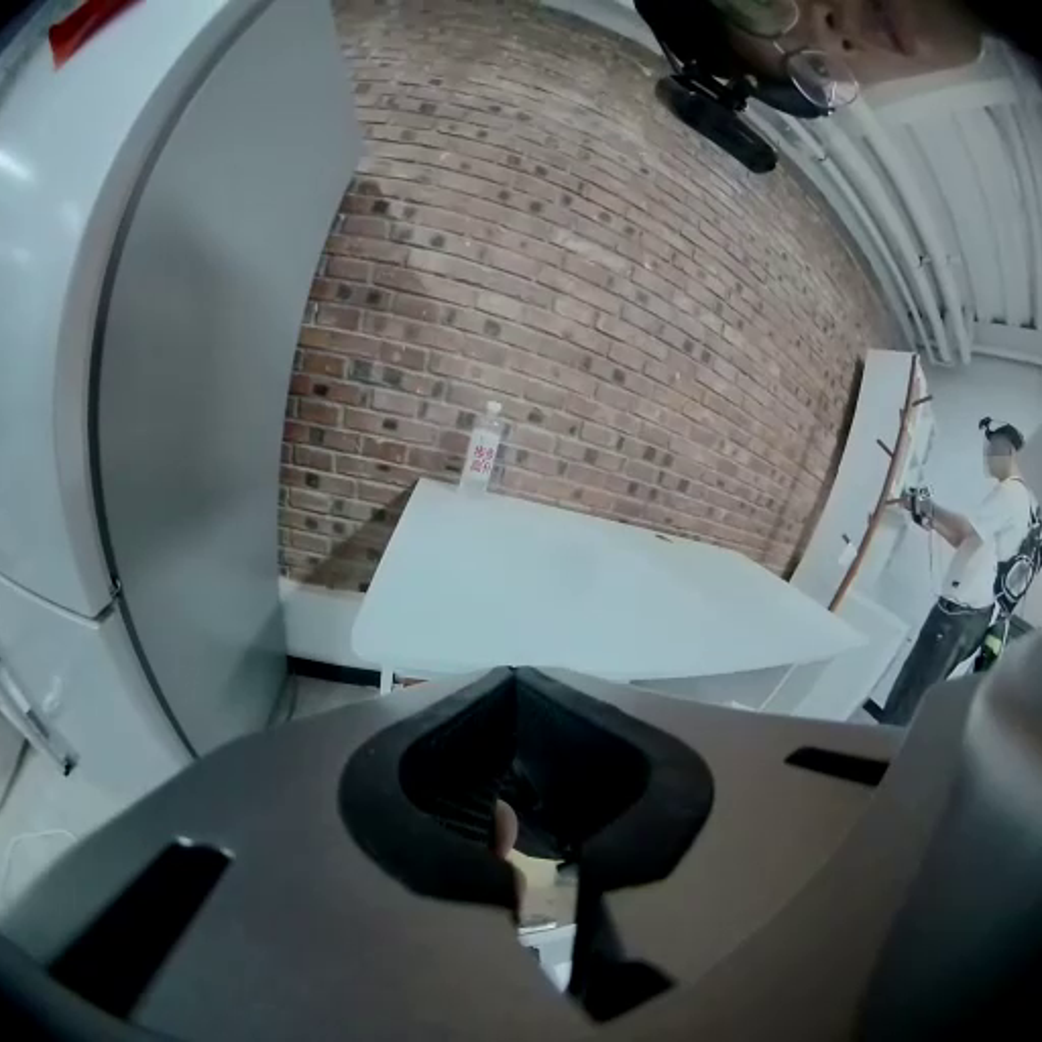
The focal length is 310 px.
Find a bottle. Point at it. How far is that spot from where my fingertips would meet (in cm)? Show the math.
Where the fingertips would meet: pixel (528, 663), depth ≈ 11.0 cm
Bottle: pixel (475, 475), depth ≈ 67.4 cm
Forward = object depth - fingertip depth = 67.4 - 11.0 = 56.4 cm
Right of the fingertips ≈ -7.9 cm
Down from the fingertips ≈ -15.8 cm
Total distance = √(forward² + right² + down²) = √(56.4² + (-7.9)² + (-15.8)²) = 59.1 cm
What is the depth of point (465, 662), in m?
0.247
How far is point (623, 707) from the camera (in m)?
0.070
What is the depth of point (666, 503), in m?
0.938
